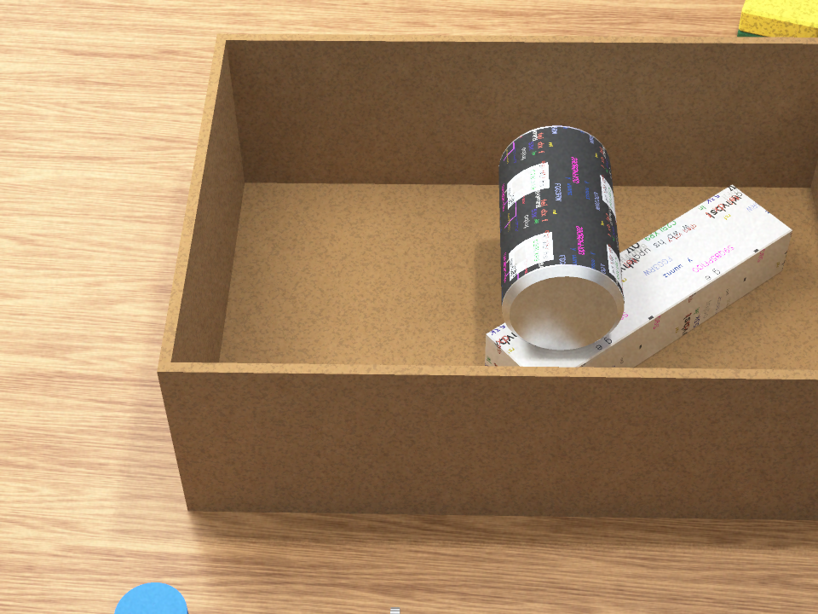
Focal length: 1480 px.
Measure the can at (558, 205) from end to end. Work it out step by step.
True size ~ 13.2 cm
Endpoints: (555, 126), (565, 349)
Apparent size = sqrt((565 - 555)**2 + (349 - 126)**2) = 223 px
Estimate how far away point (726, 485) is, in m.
0.772
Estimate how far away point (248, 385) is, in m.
0.720
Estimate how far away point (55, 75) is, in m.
1.049
